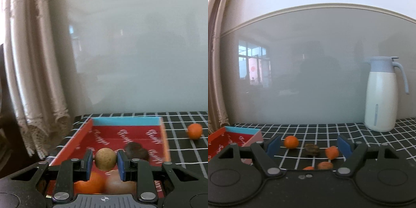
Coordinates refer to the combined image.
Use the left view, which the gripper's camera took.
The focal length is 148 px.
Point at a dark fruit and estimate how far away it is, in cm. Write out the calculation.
Position in the image: (136, 151)
Endpoints: (123, 149), (148, 152)
Size in pixels = √((148 − 123)² + (152 − 149)²) = 25 px
Physical size ≈ 4.6 cm
Depth = focal length × physical size / size in pixels = 148 × 4.6 / 25 = 27.2 cm
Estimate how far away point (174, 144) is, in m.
0.30
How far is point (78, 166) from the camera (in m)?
0.10
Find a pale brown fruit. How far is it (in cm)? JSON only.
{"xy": [119, 185], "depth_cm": 17.9}
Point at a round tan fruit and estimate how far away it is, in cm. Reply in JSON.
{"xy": [105, 158], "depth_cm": 12.7}
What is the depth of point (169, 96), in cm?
48.3
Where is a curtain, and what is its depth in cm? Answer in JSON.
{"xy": [26, 70], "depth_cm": 44.0}
